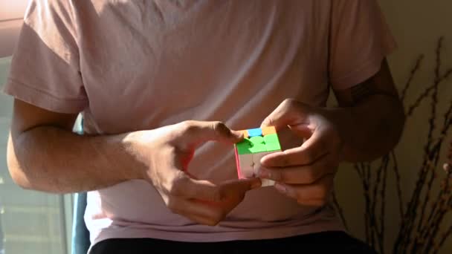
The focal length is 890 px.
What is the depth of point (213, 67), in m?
1.21
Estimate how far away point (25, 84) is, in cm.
117.9
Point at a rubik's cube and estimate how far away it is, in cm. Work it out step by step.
Location: (256, 151)
Edge pixels: (244, 177), (266, 127)
Size in the image = √((266 - 244)² + (177 - 127)²) = 55 px
Physical size ≈ 6.7 cm
Depth = focal length · physical size / size in the image = 890 · 6.7 / 55 = 108.4 cm
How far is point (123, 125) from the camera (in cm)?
124.4
